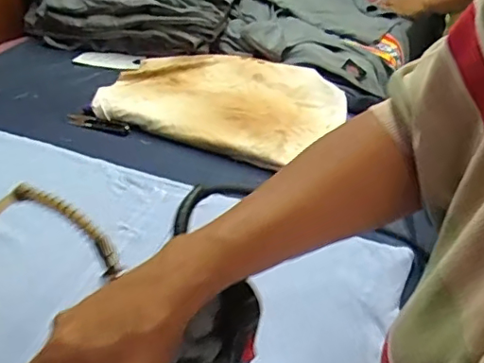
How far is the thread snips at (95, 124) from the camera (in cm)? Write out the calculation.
Edge pixels: (69, 116), (130, 133)
Real size ~ 9.4 cm
Apparent size = sqrt((130 - 69)**2 + (133 - 116)**2) = 63 px
Focal length ~ 540 px
Distance = focal length * real size / apparent size = 540 * 9.4 / 63 = 80.6 cm
